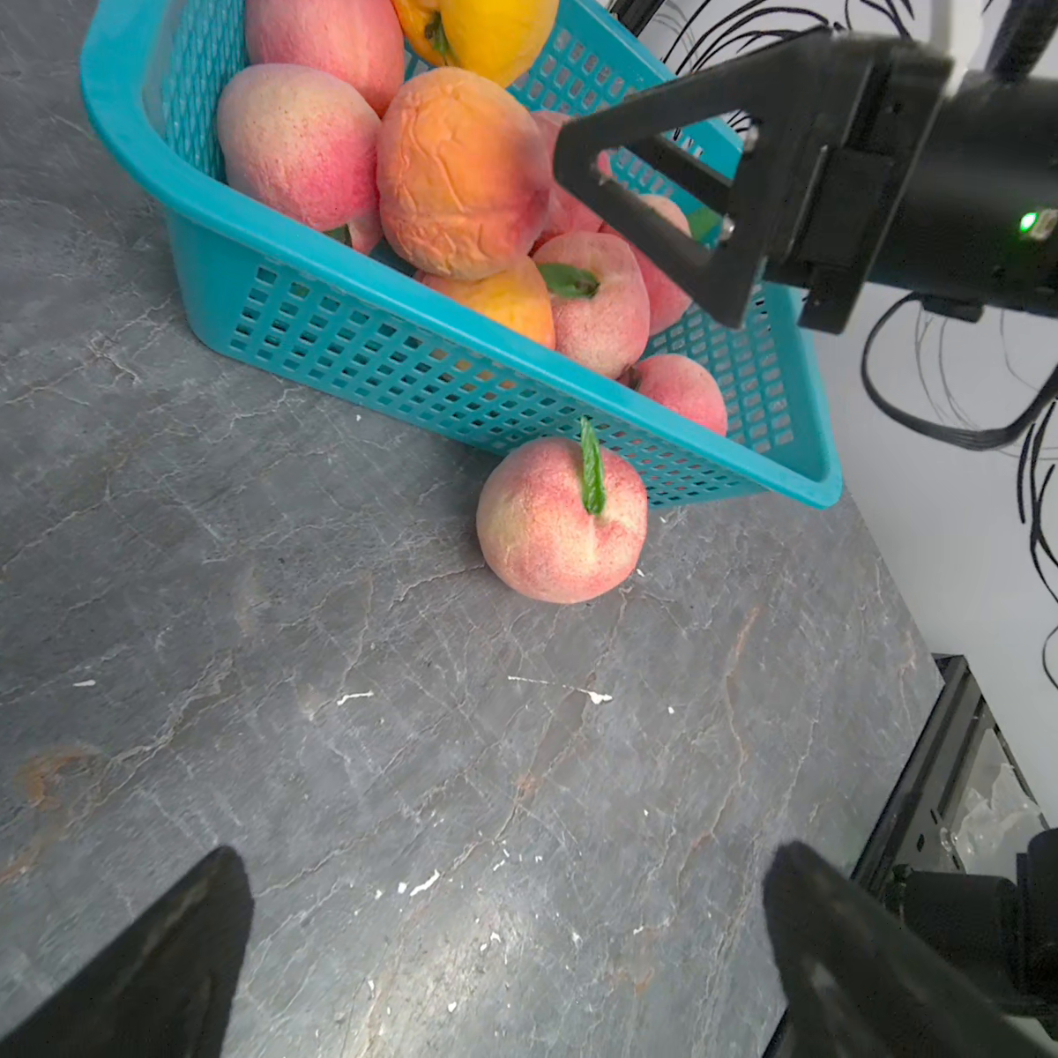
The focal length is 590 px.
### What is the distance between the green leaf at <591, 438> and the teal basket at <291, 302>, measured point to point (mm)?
Around 129 mm

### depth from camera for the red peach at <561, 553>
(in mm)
Around 252 mm

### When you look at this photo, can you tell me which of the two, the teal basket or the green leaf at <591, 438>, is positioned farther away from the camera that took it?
The green leaf

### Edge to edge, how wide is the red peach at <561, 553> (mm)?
Around 76 mm

